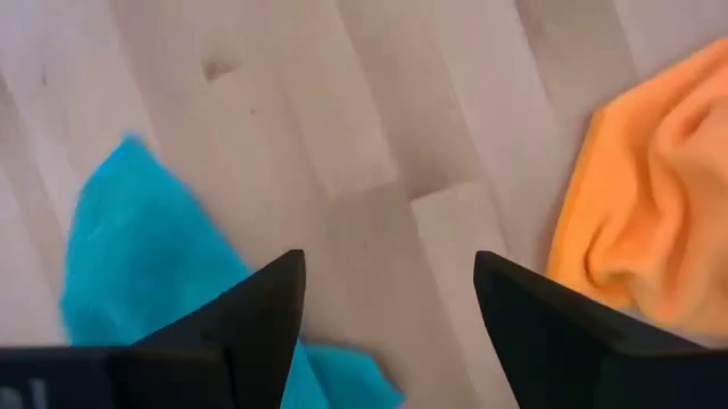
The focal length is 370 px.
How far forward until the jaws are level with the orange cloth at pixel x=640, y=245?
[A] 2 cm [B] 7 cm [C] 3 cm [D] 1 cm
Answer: [B] 7 cm
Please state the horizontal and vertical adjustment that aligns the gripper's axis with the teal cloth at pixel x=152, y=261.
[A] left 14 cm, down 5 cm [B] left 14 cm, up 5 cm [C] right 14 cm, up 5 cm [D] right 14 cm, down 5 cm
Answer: [A] left 14 cm, down 5 cm
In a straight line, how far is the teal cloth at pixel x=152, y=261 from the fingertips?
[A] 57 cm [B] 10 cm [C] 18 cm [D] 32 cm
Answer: [C] 18 cm
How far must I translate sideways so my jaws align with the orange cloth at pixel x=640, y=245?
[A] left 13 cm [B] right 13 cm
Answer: [B] right 13 cm
